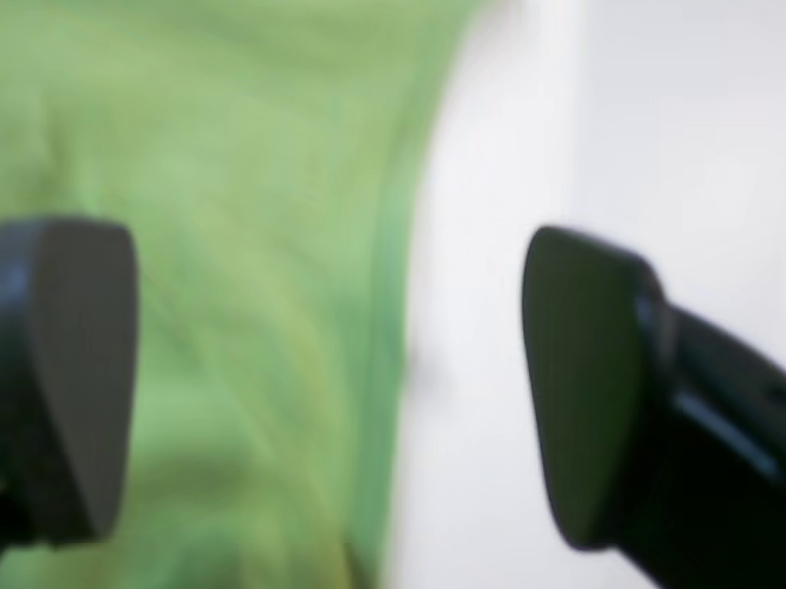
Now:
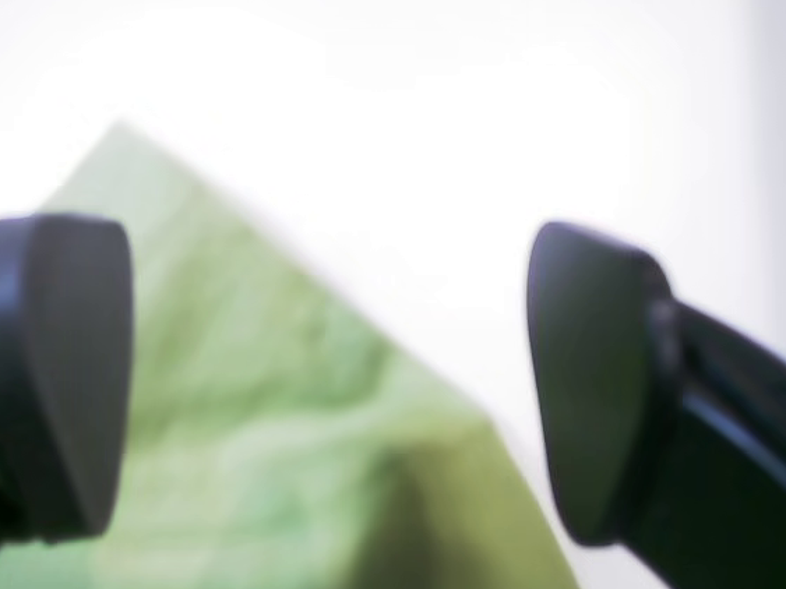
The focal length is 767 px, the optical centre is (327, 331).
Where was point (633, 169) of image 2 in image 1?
out of view
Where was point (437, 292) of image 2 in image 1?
out of view
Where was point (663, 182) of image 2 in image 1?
out of view
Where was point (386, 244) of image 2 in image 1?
out of view
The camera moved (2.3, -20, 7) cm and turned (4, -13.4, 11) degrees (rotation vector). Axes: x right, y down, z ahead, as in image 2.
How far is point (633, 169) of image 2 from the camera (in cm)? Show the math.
Same point in image 1: out of view, so can't triangulate
Estimated depth ≈ 19.4 cm
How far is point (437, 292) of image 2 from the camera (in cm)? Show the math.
Same point in image 1: out of view, so can't triangulate
Estimated depth ≈ 18.7 cm
